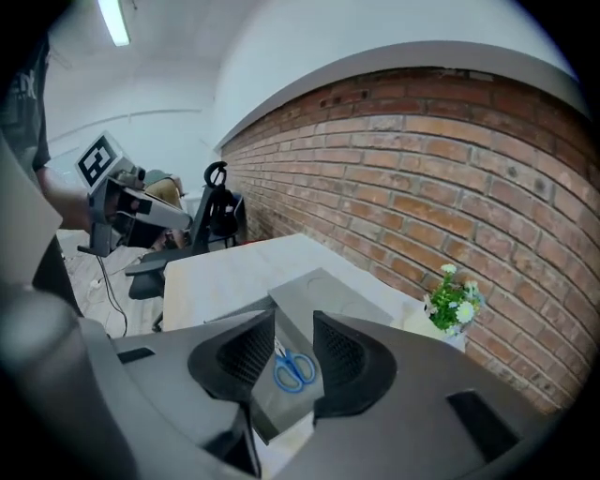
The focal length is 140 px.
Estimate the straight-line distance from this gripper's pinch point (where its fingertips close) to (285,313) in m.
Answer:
0.19

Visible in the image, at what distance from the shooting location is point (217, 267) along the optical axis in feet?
1.41

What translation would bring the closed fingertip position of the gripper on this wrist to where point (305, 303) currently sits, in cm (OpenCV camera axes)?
(2.4, 8.7, 19.3)

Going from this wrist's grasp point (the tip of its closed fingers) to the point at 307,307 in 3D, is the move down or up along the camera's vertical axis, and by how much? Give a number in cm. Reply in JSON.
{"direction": "down", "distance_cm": 9.3}

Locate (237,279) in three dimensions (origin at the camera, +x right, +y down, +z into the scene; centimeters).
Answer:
(-17.8, 11.8, 39.7)

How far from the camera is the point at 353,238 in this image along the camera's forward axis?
0.50 m

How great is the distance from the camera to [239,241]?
159.6 cm

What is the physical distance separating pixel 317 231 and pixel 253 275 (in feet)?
1.16

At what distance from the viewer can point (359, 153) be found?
1.350ft

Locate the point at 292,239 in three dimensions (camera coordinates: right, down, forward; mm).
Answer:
(-21, -4, 673)

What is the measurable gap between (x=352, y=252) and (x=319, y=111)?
0.61 meters

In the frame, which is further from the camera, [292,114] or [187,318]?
[292,114]

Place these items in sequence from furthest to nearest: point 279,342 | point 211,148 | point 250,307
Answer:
point 211,148, point 250,307, point 279,342

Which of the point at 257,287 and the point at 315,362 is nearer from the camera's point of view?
the point at 315,362

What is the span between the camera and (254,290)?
0.37 metres

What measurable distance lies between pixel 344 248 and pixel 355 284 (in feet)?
0.53

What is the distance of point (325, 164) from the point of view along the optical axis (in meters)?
0.53

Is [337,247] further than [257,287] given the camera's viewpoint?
Yes

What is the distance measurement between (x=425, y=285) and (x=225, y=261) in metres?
0.65

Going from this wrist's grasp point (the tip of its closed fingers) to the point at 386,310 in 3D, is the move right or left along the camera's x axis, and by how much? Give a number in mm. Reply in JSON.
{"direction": "right", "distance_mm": 255}

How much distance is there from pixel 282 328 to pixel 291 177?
68.8 cm

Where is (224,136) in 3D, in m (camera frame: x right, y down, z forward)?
(-0.763, -1.092, 1.194)

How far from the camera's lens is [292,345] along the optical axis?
0.809 feet

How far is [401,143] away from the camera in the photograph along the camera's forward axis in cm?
30.2

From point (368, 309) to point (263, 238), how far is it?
0.98 m

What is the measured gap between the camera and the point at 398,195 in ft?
1.15

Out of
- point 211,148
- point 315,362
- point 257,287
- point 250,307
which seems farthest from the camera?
point 211,148
